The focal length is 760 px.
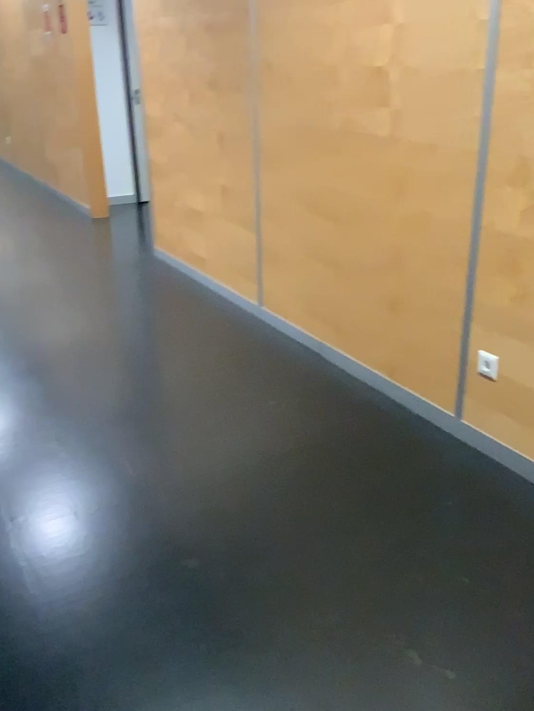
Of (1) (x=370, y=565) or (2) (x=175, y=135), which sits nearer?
(1) (x=370, y=565)

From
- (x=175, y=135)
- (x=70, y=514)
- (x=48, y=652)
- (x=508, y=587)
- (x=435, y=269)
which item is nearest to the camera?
(x=48, y=652)

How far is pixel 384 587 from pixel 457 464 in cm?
76

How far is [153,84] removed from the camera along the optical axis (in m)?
4.89

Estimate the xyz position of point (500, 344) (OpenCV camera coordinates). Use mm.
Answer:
(805, -35, 2631)

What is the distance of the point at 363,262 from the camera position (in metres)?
3.27

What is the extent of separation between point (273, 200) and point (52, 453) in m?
1.70

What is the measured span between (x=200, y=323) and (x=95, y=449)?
1.47m

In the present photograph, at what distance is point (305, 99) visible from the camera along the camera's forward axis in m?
3.39

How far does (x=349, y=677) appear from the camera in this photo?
72.0 inches

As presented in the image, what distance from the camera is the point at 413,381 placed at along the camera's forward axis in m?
3.13

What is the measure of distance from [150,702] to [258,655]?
0.29 metres

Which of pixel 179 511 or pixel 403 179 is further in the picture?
pixel 403 179

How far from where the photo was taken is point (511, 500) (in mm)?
2531

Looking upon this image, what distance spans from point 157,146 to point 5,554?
10.9 feet

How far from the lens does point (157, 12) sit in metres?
4.73

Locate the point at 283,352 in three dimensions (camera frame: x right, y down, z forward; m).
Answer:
(0.08, -0.02, 3.84)

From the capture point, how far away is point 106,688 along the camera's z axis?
181 centimetres

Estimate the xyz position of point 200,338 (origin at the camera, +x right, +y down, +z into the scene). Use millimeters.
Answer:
(-350, -92, 4043)

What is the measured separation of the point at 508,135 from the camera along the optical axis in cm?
241

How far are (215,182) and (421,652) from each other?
3.09m

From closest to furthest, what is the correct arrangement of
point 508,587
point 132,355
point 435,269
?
point 508,587
point 435,269
point 132,355

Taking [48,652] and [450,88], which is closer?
[48,652]
